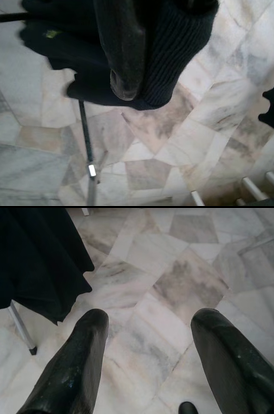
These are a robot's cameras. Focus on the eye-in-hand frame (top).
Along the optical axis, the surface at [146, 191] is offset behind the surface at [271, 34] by 31.3 centimetres.
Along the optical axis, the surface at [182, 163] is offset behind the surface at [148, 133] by 14.9 centimetres.
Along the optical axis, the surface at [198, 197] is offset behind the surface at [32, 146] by 32.4 centimetres.
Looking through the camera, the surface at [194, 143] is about 101.0 centimetres away.
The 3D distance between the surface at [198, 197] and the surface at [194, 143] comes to 42.6 centimetres.
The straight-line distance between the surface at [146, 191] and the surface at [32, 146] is 71.2 centimetres.
